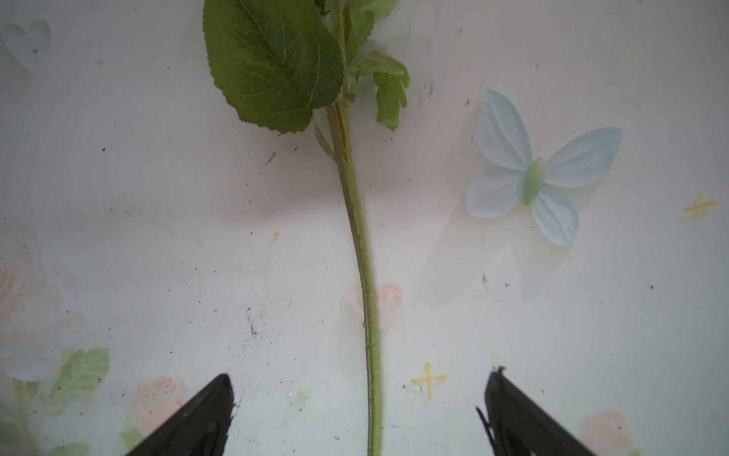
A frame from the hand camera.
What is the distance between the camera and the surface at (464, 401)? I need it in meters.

0.190 meters from the camera.

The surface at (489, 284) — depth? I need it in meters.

I'd estimate 0.186 meters.

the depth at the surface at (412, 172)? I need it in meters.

I'd say 0.182 meters.

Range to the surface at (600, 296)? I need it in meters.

0.186 meters.

